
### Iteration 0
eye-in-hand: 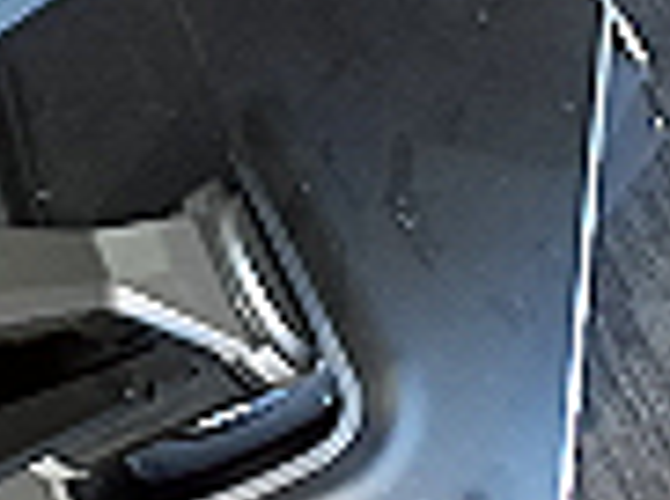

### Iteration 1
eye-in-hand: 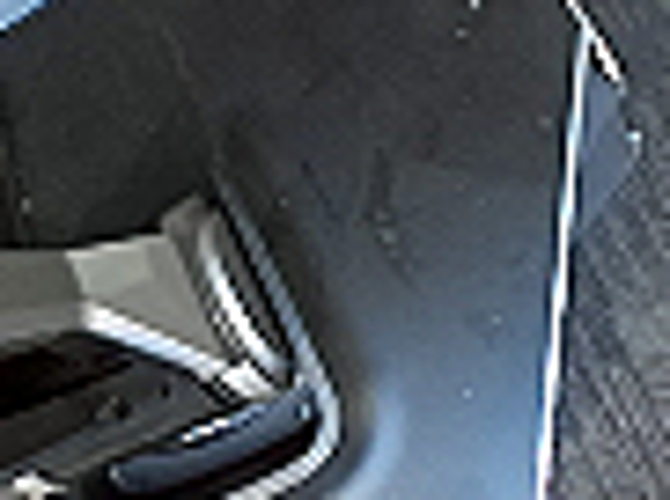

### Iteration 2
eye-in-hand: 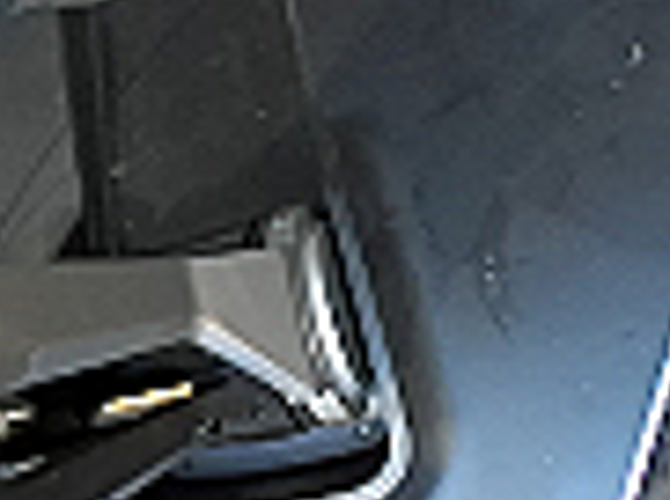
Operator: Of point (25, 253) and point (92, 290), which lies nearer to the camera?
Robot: point (92, 290)
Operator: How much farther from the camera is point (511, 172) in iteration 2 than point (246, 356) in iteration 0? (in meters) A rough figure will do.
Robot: 0.08
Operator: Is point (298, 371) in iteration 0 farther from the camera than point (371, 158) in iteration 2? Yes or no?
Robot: No
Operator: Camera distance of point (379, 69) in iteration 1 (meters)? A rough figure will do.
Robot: 0.41
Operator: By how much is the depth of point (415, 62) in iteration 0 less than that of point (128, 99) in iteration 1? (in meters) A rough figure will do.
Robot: 0.08
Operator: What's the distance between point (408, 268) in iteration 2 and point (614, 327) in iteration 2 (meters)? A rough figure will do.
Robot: 0.12
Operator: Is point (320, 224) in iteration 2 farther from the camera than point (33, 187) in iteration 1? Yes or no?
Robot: No
